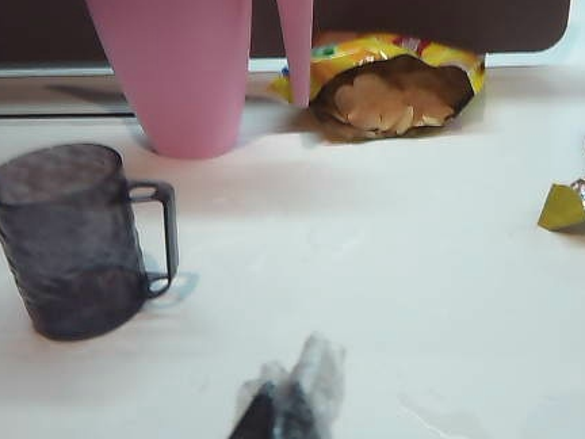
[request] Should the TCP slide left or right to align with the cup seen at [58, 201]?
[reply] left
[request] How far must the jaws travel forward to reach the level of the cup seen at [58, 201], in cm? Just the number.
[reply] 21
